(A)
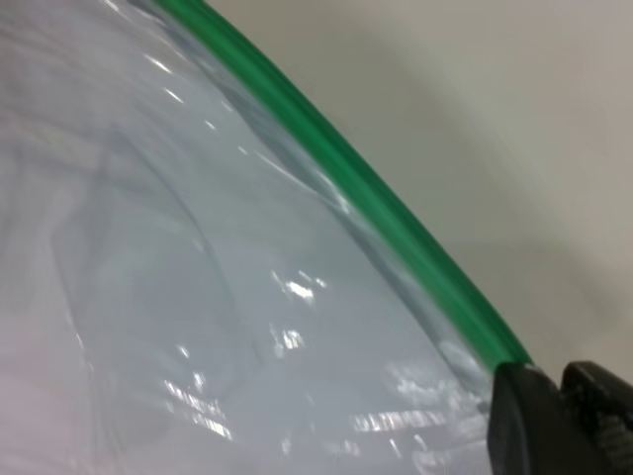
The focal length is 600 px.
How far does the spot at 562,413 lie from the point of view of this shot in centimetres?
10cm

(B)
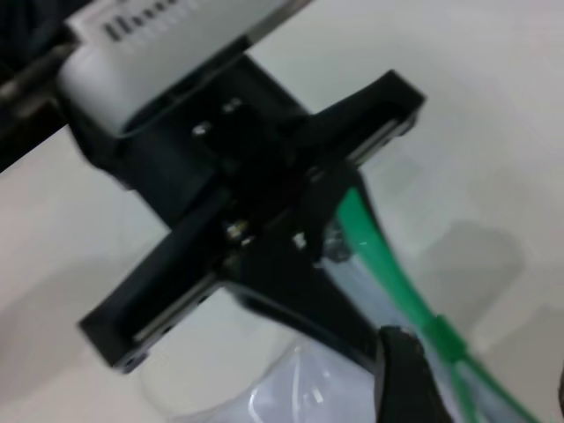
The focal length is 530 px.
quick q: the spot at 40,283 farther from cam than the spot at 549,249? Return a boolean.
true

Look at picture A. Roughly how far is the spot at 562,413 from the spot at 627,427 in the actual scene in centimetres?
1cm

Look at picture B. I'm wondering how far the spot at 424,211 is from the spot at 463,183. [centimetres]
3cm

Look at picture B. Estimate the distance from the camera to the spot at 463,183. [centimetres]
31cm

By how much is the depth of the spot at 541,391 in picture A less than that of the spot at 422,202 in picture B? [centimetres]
21cm

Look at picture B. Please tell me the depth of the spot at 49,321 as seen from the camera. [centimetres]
42cm

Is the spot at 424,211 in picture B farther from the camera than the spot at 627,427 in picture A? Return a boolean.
true

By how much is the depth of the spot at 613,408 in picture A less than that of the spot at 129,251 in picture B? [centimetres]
31cm

